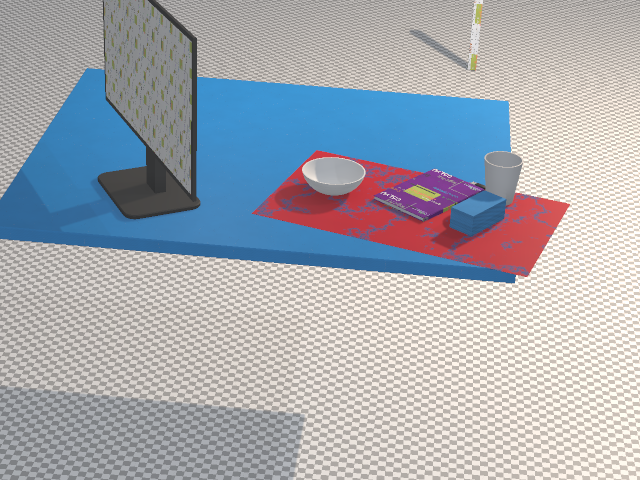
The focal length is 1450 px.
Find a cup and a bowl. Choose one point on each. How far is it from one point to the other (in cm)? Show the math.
Cup: at (502, 173), depth ≈ 308.1 cm
Bowl: at (333, 175), depth ≈ 319.9 cm
Difference across the image ≈ 35.9 cm
Depth difference = 319.9 − 308.1 = 11.8 cm
Total distance = √(difference across the image² + depth difference²) = √(35.9² + 11.8²) = 37.8 cm
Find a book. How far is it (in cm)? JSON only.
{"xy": [427, 194], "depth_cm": 314.0}
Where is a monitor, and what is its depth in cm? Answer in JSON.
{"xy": [152, 106], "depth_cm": 296.9}
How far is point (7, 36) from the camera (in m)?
5.842
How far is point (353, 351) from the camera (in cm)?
388.0
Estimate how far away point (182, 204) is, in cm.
304.6
